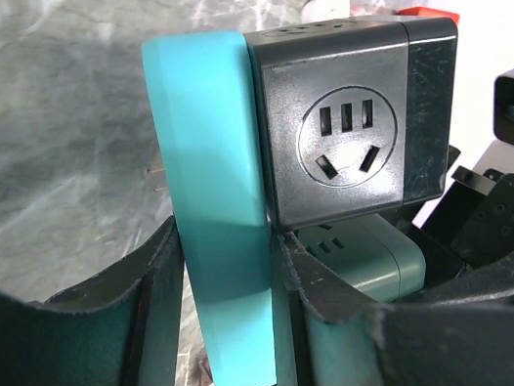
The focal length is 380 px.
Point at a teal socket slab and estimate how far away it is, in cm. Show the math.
Pixel: (208, 140)
Edges: (176, 219), (265, 207)
Span in the image = √((265 - 176)² + (219 - 207)²) = 90 px
True span ≈ 3.0 cm
Depth = focal length × true span / span in the image = 380 × 3.0 / 90 = 12.7 cm
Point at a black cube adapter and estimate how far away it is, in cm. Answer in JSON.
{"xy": [345, 119], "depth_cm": 11.9}
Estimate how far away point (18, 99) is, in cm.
15.9
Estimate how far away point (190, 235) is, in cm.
12.9
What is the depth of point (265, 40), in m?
0.12
